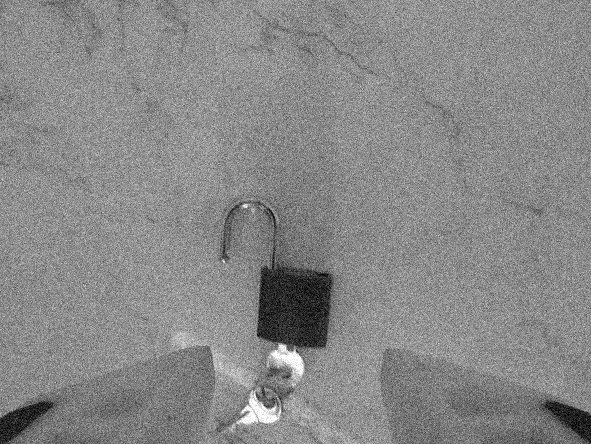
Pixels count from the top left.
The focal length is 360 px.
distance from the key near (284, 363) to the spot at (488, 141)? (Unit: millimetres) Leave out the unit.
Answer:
104
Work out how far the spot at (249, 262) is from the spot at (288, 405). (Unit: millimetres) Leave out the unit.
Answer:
56
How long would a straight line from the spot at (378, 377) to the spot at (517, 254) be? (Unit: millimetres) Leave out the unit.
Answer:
64
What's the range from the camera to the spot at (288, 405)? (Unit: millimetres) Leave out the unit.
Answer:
136
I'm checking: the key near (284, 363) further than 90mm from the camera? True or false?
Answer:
true
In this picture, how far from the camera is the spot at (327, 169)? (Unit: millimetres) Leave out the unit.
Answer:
125
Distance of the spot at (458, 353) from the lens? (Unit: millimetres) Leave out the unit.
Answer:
127
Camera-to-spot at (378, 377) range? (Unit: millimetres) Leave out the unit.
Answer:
131
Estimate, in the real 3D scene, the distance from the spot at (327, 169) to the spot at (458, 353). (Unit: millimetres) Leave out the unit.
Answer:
79
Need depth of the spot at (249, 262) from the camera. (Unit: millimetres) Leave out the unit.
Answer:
131
